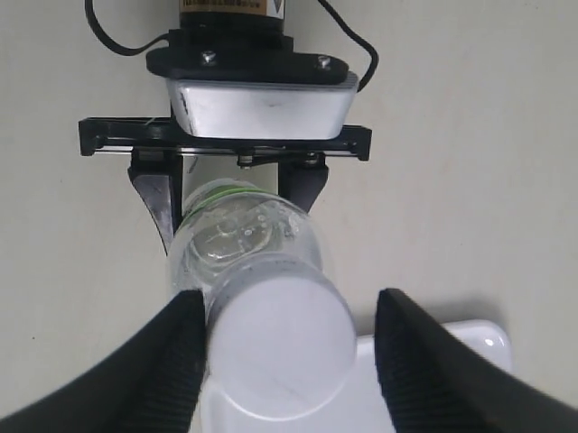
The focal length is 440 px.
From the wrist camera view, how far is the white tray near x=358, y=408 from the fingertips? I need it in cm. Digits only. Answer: 28.9
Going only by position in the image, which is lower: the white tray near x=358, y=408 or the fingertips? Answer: the white tray near x=358, y=408
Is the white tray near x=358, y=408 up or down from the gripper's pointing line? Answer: down
